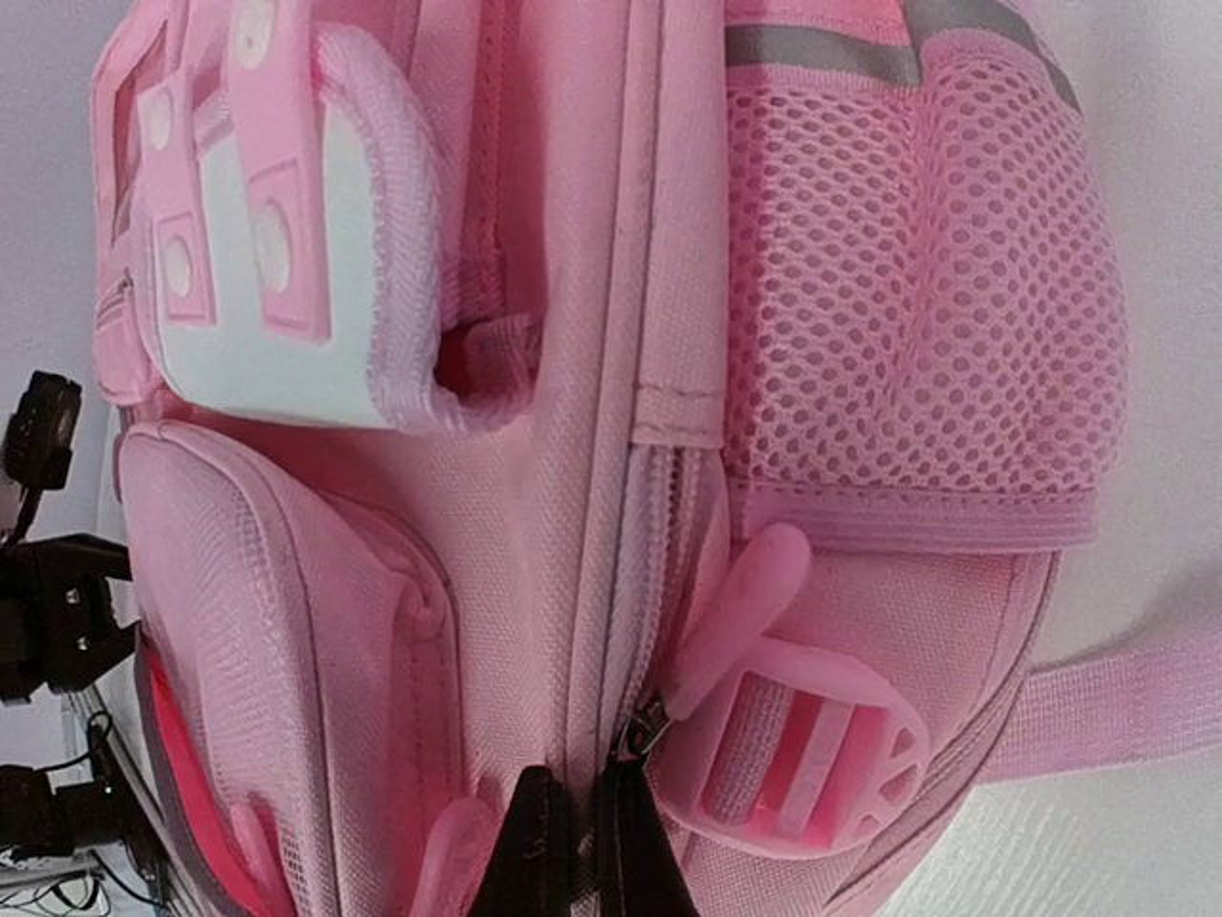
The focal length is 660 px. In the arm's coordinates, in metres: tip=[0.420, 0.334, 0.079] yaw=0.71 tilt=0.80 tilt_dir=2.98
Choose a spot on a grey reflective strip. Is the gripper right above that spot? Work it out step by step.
Grey reflective strip: at (816, 48)
Going straight down, the gripper lands at: (769, 690)
Error right in the image ≈ 0.040 m
Error up in the image ≈ 0.116 m
Image right, in the arm's axes = (cos(yaw), sin(yaw)) = (cos(0.71), sin(0.71)) = (0.758, 0.652)
Image up, in the arm's axes = (-sin(yaw), cos(yaw)) = (-0.652, 0.758)
Move = error right * image right + error up * image up = 0.040 * (0.758, 0.652) + 0.116 * (-0.652, 0.758) = (-0.045, 0.114) m
Target = tip + move = (0.420, 0.334) + (-0.045, 0.114) = (0.375, 0.448) m
Distance to move = sqrt((-0.045)^2 + 0.114^2) = 0.123 m
Lined up (within 0.02 m)? 0.123 >= 0.02, so no
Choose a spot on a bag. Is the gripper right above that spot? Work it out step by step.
Bag: at (617, 383)
Going straight down, the gripper lands at: (769, 690)
Error right in the image ≈ 0.010 m (measured in the arm's xy plane; from this camera angle, the point appears left of the landing spot)
Error up in the image ≈ 0.060 m
Image right, in the arm's axes = (cos(yaw), sin(yaw)) = (cos(0.71), sin(0.71)) = (0.758, 0.652)
Image up, in the arm's axes = (-sin(yaw), cos(yaw)) = (-0.652, 0.758)
Move = error right * image right + error up * image up = 0.010 * (0.758, 0.652) + 0.060 * (-0.652, 0.758) = (-0.032, 0.052) m
Target = tip + move = (0.420, 0.334) + (-0.032, 0.052) = (0.388, 0.386) m
Distance to move = sqrt((-0.032)^2 + 0.052^2) = 0.061 m
Lined up (within 0.02 m)? 0.061 >= 0.02, so no
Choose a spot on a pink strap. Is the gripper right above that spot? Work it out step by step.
Pink strap: at (1142, 702)
Going straight down, the gripper lands at: (769, 690)
Error right in the image ≈ 0.095 m
Error up in the image ≈ -0.004 m
Image right, in the arm's axes = (cos(yaw), sin(yaw)) = (cos(0.71), sin(0.71)) = (0.758, 0.652)
Image up, in the arm's axes = (-sin(yaw), cos(yaw)) = (-0.652, 0.758)
Move = error right * image right + error up * image up = 0.095 * (0.758, 0.652) + (-0.004) * (-0.652, 0.758) = (0.075, 0.059) m
Target = tip + move = (0.420, 0.334) + (0.075, 0.059) = (0.495, 0.393) m
Distance to move = sqrt(0.075^2 + 0.059^2) = 0.095 m
Lined up (within 0.02 m)? 0.095 >= 0.02, so no
